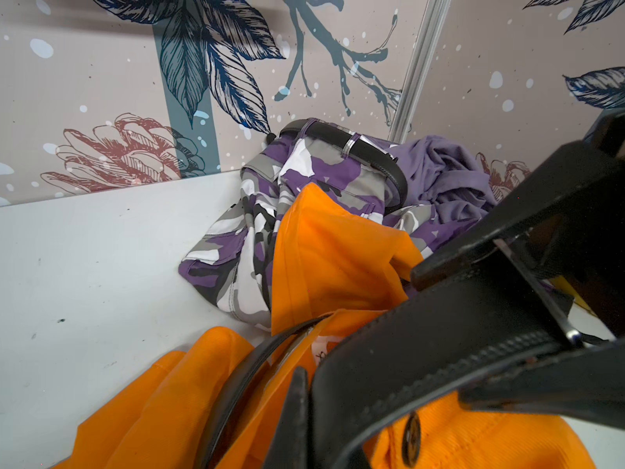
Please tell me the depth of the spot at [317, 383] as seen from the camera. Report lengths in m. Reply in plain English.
The camera is separated from the spot at [317, 383] by 0.079 meters.
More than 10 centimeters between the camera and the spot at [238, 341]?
yes
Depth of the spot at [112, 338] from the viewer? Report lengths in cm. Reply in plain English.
Looking through the camera, the spot at [112, 338] is about 29.1 centimeters away.
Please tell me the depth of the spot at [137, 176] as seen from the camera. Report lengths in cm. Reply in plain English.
From the viewpoint of this photo, the spot at [137, 176] is 53.5 centimeters away.
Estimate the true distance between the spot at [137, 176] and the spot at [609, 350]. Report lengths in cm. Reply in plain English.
The spot at [137, 176] and the spot at [609, 350] sit about 65.3 centimeters from each other.
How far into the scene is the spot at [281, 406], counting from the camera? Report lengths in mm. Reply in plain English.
The spot at [281, 406] has a depth from the camera of 183 millimeters.
